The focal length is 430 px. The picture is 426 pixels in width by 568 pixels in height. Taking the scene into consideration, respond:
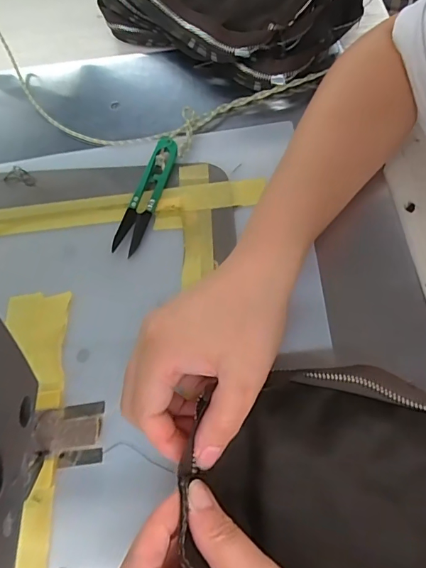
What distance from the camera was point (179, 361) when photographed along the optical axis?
0.23 metres

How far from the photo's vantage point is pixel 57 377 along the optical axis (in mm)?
308

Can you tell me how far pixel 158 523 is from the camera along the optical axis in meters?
0.22

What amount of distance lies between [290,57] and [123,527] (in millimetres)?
362

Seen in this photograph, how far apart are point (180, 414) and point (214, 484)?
0.04m

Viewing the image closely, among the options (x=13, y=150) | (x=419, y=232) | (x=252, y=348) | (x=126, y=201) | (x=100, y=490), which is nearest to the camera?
(x=252, y=348)

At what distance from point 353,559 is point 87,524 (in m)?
0.15

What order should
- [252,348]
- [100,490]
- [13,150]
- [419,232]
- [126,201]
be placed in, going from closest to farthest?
[252,348], [100,490], [419,232], [126,201], [13,150]

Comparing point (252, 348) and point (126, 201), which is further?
point (126, 201)

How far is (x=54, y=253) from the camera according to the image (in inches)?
13.63

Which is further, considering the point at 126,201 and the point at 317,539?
the point at 126,201

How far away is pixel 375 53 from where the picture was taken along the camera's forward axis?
27.9cm

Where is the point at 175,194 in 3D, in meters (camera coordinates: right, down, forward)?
(-0.030, -0.073, 0.346)

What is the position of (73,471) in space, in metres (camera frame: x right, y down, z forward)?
(-0.081, 0.108, 0.286)

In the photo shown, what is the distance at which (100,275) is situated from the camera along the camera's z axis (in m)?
0.33

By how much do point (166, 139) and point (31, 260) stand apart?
0.476 feet

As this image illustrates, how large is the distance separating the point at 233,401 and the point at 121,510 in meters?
0.10

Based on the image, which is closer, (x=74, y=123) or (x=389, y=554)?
(x=389, y=554)

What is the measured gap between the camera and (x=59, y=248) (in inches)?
13.63

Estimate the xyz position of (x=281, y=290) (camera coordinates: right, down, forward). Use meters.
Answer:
(0.040, 0.003, 0.250)

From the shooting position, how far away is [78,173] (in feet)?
1.22

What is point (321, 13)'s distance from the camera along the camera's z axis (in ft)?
1.14

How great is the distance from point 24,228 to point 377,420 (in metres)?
0.29
